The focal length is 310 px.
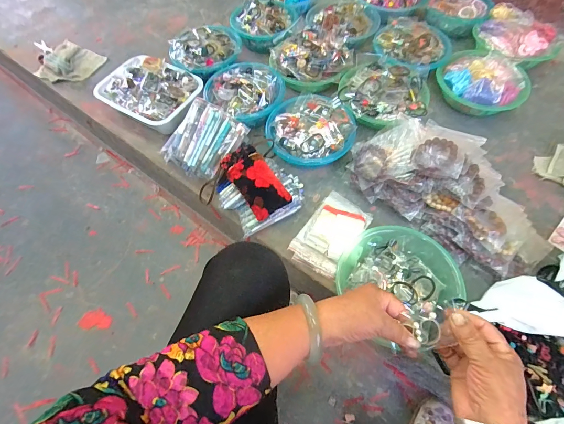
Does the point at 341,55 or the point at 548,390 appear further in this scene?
the point at 341,55

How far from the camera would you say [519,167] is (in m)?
0.80

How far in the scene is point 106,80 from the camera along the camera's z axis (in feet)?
3.01

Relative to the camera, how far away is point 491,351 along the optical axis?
1.054ft

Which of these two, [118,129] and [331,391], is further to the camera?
[118,129]

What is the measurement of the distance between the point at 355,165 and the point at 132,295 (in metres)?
0.70

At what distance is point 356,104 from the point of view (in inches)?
32.57

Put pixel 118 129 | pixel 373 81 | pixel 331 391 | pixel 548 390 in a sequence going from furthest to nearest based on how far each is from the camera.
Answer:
pixel 118 129 > pixel 373 81 > pixel 331 391 > pixel 548 390

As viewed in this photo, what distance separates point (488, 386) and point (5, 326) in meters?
1.13

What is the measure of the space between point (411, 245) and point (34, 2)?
1725 millimetres

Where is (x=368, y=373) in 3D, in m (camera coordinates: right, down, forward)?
(0.212, 0.395, 0.760)

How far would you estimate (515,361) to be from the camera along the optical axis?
0.32 meters

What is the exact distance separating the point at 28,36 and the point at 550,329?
68.89 inches

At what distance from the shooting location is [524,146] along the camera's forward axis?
32.97 inches

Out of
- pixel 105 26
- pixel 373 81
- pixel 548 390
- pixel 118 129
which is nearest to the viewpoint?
pixel 548 390

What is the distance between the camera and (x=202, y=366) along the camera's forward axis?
0.996ft

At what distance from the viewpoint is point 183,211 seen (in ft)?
3.29

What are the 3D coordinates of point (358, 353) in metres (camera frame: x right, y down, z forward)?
(0.193, 0.355, 0.782)

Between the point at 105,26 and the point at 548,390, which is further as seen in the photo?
the point at 105,26

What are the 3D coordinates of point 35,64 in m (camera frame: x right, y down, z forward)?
(-0.871, -0.521, 1.098)

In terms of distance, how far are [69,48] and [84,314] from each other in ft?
2.88

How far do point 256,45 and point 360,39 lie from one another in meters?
0.35

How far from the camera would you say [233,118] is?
0.80 meters
